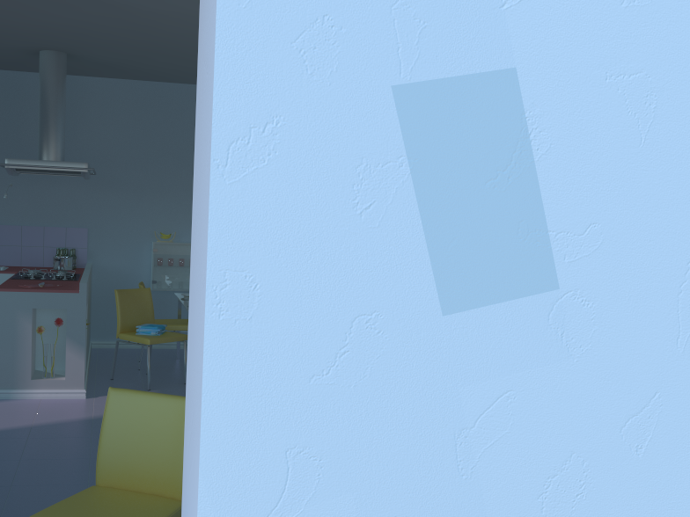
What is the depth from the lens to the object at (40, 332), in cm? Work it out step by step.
Edges: (37, 326), (46, 376)
True span across the line of sight ≈ 35.1 cm
Span in pixels = √((46 - 37)² + (376 - 326)²) = 51 px
Focal length ≈ 780 px
Depth = focal length · true span / span in pixels = 780 · 35.1 / 51 = 536.8 cm
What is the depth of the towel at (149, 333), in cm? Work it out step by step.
Edges: (136, 332), (162, 333)
True span across the line of sight ≈ 20.0 cm
Span in pixels = √((162 - 136)² + (333 - 332)²) = 26 px
Depth = focal length · true span / span in pixels = 780 · 20.0 / 26 = 600.0 cm
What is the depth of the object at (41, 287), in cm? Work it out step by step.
Edges: (18, 287), (62, 287)
True span across the line of sight ≈ 31.1 cm
Span in pixels = 62 - 18 = 44 px
Depth = focal length · true span / span in pixels = 780 · 31.1 / 44 = 551.3 cm
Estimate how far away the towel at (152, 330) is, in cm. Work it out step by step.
Edges: (136, 330), (165, 330)
True span across the line of sight ≈ 22.2 cm
Span in pixels = 165 - 136 = 29 px
Depth = focal length · true span / span in pixels = 780 · 22.2 / 29 = 597.1 cm
